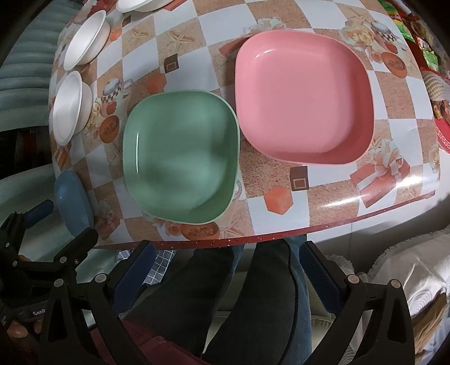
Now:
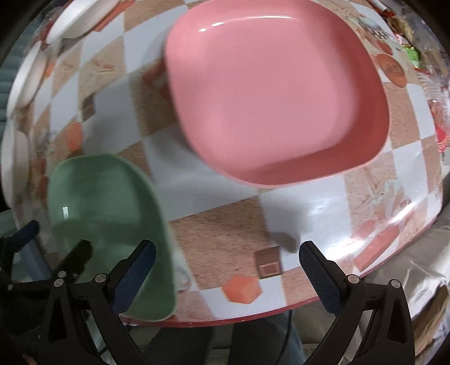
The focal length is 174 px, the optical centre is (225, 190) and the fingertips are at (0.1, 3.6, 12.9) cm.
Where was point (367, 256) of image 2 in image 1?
[371, 193]
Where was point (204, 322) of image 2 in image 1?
[240, 238]
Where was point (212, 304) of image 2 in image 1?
[253, 213]
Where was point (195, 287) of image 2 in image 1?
[243, 195]
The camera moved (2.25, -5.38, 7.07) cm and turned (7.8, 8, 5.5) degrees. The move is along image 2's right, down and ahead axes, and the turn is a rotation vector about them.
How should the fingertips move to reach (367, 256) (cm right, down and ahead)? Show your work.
Match in image 1: (371, 193)
Lens distortion: too large to triangulate
Estimated depth ~ 12.5 cm
Right of the camera ~ 14.9 cm
Down from the camera ~ 6.9 cm
Offset = (right, down, depth) - fingertips = (14.9, 6.9, 12.5) - (0.1, 3.6, 12.9) = (14.8, 3.3, -0.4) cm
Would the fingertips close on that exact spot? no
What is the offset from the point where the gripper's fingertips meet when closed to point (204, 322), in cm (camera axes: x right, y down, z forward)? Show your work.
Match in image 1: (240, 238)
Lens distortion: too large to triangulate
Estimated depth ~ 14.3 cm
Right of the camera ~ -2.2 cm
Down from the camera ~ 13.9 cm
Offset = (right, down, depth) - fingertips = (-2.2, 13.9, 14.3) - (0.1, 3.6, 12.9) = (-2.3, 10.3, 1.4) cm
Would the fingertips close on that exact spot? no
